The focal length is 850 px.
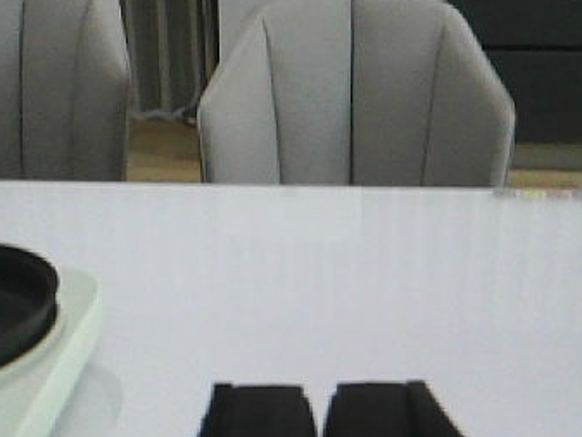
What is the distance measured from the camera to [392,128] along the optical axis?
1.37m

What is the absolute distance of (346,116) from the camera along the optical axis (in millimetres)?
1387

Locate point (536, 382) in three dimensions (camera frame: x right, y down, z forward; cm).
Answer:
(16.5, 11.0, 57.1)

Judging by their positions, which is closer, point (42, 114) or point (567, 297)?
point (567, 297)

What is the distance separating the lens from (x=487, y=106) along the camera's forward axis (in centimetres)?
123.3

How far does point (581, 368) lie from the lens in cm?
58.7

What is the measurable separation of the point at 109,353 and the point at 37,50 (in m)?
1.11

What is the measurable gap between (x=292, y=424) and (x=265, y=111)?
1.24m

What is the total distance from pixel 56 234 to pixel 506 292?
1.336 ft

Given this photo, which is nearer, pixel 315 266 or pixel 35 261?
pixel 35 261

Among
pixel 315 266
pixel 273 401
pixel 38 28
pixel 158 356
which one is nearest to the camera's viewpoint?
pixel 273 401

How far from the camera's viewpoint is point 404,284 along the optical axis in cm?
70.4

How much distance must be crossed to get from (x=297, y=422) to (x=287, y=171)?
4.168 feet

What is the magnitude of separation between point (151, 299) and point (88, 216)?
186 millimetres

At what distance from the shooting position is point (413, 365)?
58.9 centimetres

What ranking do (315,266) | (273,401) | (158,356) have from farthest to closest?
(315,266) > (158,356) > (273,401)

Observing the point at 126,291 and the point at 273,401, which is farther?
the point at 126,291

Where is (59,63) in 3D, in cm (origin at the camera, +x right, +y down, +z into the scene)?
(-42.1, -28.3, 155.7)

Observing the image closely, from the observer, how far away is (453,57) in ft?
4.25

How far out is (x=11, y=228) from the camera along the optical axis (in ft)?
2.60

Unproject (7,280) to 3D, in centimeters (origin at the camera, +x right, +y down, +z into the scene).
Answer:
(-18.6, 4.1, 56.5)

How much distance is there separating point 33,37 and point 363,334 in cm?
115.7

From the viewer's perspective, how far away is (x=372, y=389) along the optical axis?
11.4 centimetres
